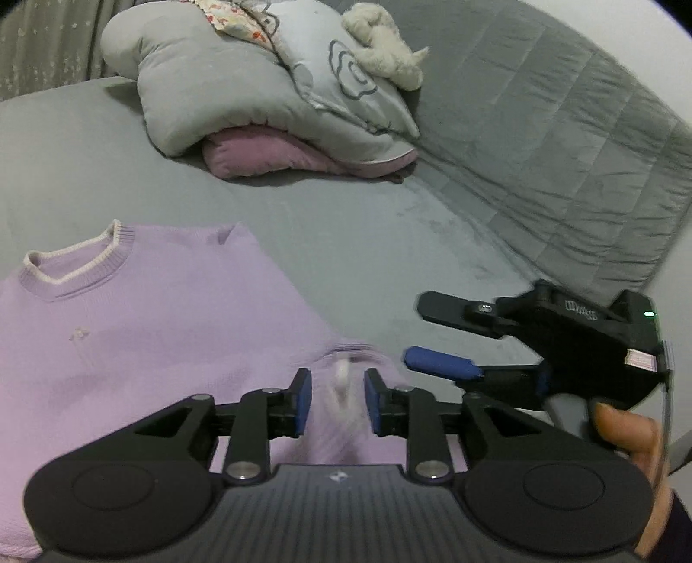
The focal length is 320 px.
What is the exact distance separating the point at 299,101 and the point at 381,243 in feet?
0.885

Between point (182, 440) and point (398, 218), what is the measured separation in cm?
55.3

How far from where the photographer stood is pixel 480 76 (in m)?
0.608

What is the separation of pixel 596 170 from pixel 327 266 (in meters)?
0.668

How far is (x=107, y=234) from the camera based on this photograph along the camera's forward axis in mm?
266

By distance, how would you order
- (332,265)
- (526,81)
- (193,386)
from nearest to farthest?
1. (193,386)
2. (332,265)
3. (526,81)

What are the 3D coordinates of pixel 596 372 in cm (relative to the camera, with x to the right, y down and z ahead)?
(14.0, 4.0, 13.0)

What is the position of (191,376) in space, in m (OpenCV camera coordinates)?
(-0.114, 0.060, 0.225)

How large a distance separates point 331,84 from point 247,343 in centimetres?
46.5

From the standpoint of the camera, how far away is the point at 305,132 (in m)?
0.491

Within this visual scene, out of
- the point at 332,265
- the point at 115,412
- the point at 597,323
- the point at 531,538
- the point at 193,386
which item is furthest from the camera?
the point at 332,265

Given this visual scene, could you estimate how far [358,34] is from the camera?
0.550m

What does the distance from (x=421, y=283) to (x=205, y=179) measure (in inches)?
14.36

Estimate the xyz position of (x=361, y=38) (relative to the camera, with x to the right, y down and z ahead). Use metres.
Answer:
(0.052, -0.595, 0.557)

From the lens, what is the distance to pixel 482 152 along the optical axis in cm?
65.8

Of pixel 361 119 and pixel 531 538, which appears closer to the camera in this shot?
pixel 531 538

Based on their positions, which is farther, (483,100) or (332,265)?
(483,100)

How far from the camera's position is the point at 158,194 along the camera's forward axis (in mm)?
381

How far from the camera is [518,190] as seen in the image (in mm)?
632

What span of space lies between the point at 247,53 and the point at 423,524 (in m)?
0.632

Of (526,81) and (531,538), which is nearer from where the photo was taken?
(531,538)

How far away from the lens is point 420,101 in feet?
2.303

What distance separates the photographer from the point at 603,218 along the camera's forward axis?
0.527 meters
